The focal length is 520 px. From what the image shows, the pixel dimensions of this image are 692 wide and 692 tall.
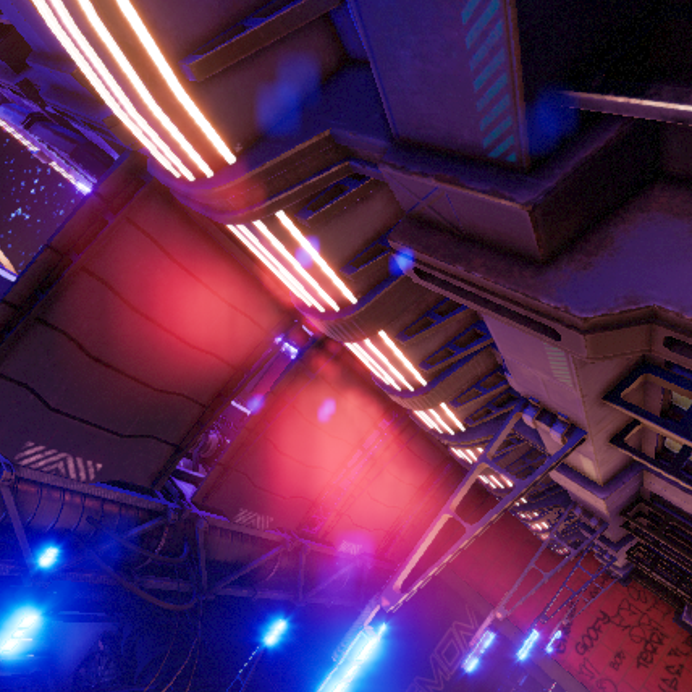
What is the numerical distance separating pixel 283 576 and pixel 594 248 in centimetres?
1684

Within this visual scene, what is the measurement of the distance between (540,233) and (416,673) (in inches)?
938

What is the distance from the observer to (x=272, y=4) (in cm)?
245

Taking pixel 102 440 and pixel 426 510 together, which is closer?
pixel 102 440

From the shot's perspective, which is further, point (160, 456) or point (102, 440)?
point (160, 456)

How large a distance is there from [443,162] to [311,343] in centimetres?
812

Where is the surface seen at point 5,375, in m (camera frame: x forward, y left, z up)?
(6.37, 4.36, -0.38)

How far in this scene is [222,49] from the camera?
2382 millimetres

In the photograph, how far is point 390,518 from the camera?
16621 millimetres

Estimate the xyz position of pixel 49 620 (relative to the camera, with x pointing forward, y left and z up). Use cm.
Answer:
(2006, 1187, -1093)

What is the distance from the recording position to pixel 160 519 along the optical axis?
1114 centimetres

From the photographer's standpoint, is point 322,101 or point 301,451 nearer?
point 322,101

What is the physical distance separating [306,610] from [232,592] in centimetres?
1163

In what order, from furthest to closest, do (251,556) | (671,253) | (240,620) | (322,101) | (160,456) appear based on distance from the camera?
(240,620) > (251,556) > (160,456) > (322,101) > (671,253)

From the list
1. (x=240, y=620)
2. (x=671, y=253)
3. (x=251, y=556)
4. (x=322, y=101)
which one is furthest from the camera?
(x=240, y=620)

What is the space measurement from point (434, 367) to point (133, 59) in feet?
12.5

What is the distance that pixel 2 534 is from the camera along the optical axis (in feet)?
29.6

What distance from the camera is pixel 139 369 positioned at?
25.3 feet

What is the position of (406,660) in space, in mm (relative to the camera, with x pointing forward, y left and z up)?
(21721, -2445, -13050)

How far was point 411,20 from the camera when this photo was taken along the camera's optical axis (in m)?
1.73

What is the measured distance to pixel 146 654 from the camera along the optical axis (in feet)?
82.4

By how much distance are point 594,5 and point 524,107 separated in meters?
0.32

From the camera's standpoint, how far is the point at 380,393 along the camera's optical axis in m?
12.2
